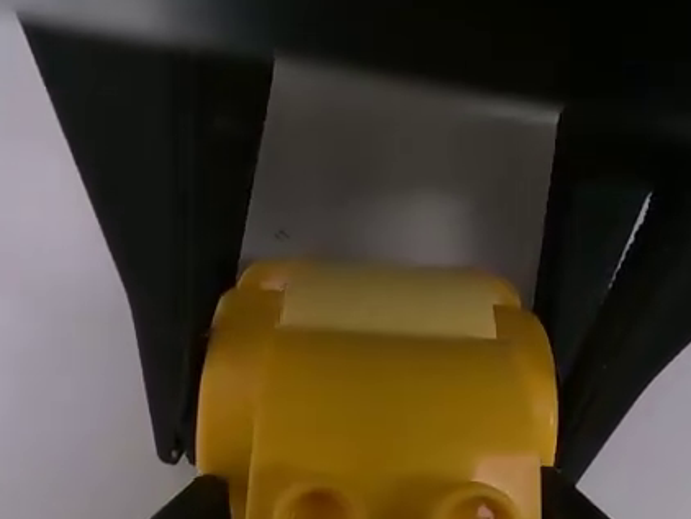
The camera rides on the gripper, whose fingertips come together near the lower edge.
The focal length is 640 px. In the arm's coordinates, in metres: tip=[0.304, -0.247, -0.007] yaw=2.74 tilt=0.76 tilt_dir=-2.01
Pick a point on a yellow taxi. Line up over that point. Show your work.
Yellow taxi: at (393, 419)
Spot straight below the gripper: (377, 508)
Gap right in the picture ≈ 0.001 m
Gap up in the picture ≈ 0.011 m
Picture right, in the arm's axes = (cos(yaw), sin(yaw)) = (cos(2.74), sin(2.74)) = (-0.920, 0.391)
Picture up, in the arm's axes = (-sin(yaw), cos(yaw)) = (-0.391, -0.920)
Move = gap right · picture right + gap up · picture up = 0.001 · (-0.920, 0.391) + 0.011 · (-0.391, -0.920) = (-0.005, -0.010) m
New position = tip + move = (0.304, -0.247) + (-0.005, -0.010) = (0.299, -0.257) m
Distance to move = √((-0.005)² + (-0.010)²) = 0.011 m
Lined up before the move (within 0.02 m)? 0.011 < 0.02, so yes
